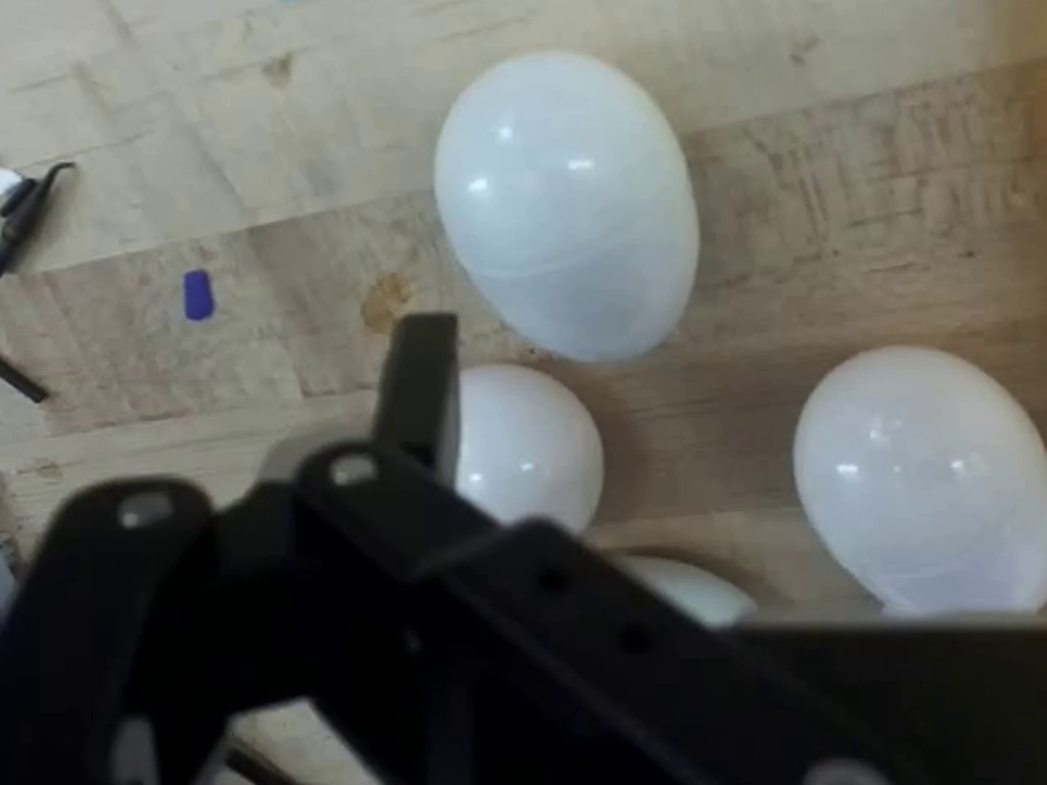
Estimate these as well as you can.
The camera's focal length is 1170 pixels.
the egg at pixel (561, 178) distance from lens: 20 cm.
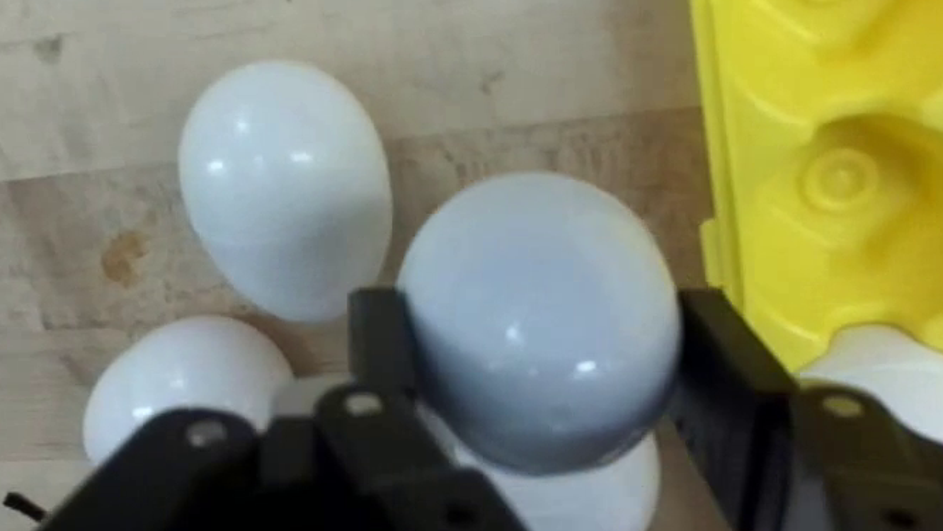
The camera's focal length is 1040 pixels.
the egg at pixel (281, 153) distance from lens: 21 cm.
